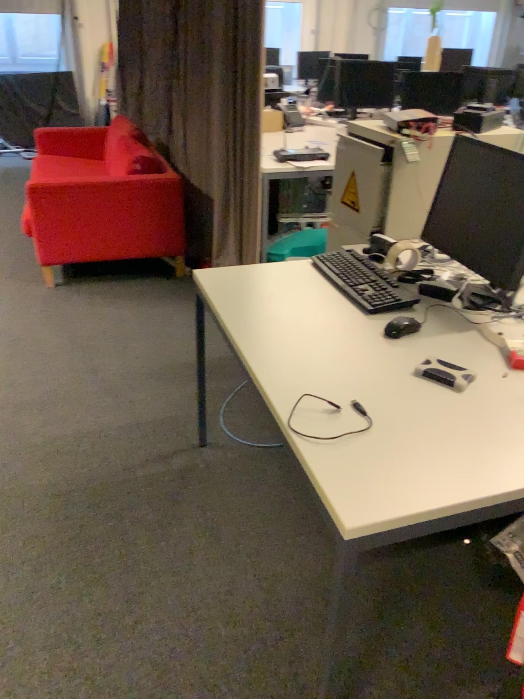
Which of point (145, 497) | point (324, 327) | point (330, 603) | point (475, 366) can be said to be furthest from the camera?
point (145, 497)

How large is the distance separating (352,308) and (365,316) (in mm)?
64

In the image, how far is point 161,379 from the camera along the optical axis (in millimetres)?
2674

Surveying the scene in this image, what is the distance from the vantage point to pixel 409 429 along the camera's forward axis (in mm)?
1185

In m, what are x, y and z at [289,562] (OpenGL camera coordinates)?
(0.09, -0.68, -1.77)

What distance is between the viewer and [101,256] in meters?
3.58

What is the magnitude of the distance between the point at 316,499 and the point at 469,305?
30.2 inches

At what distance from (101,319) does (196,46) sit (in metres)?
1.62

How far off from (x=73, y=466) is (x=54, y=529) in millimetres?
307

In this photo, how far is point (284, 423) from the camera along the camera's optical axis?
1207 millimetres

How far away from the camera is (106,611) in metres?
1.61

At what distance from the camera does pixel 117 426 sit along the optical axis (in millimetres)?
2361

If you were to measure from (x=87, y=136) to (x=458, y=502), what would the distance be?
3.71 m

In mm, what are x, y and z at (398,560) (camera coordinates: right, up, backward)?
(426, -675, -1789)

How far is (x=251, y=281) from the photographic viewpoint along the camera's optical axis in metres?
1.85

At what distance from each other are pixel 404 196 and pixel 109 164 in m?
2.13

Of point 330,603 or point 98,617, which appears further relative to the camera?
point 98,617

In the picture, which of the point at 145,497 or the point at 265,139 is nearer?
the point at 145,497

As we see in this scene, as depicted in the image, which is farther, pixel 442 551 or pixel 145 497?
pixel 145 497

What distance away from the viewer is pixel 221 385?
2.64 m

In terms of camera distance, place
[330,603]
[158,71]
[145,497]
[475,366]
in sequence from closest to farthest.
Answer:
[330,603]
[475,366]
[145,497]
[158,71]

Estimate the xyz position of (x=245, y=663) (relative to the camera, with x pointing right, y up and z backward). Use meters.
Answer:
(-0.04, -0.83, -1.49)

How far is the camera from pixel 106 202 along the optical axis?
3467 millimetres
